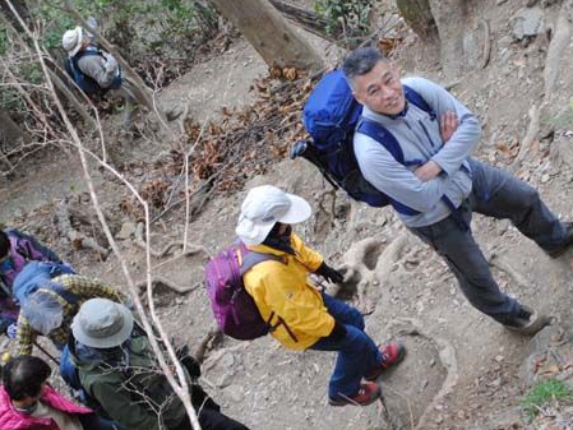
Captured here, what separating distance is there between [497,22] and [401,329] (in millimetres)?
2850

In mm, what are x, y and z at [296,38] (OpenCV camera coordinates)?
(117, -2019, 10076)

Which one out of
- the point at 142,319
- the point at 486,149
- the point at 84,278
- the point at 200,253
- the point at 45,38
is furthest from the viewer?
the point at 45,38

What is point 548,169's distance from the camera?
6.23m

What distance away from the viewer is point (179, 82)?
46.4 feet

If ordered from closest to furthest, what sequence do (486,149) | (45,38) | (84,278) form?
1. (84,278)
2. (486,149)
3. (45,38)

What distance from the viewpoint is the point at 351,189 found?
473 cm

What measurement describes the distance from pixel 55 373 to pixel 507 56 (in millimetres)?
5060

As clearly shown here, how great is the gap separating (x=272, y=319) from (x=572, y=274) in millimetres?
1997

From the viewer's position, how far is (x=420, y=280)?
6.69m

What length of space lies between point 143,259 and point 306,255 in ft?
15.7

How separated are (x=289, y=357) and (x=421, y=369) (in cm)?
151

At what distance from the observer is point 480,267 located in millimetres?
4945

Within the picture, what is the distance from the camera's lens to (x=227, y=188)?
9.71 meters

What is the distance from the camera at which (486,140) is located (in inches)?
276

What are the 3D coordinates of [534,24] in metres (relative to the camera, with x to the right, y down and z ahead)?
(1.99, -1.52, 7.03)

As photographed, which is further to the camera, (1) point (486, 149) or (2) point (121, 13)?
(2) point (121, 13)

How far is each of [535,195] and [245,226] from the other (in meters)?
1.71

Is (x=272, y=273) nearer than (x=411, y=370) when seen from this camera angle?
Yes

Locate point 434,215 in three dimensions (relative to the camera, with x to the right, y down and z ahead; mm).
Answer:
(764, -1, 4574)

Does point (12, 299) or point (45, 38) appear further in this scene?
point (45, 38)

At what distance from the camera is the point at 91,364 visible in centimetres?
529

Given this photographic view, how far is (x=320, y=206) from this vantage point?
8.26 meters
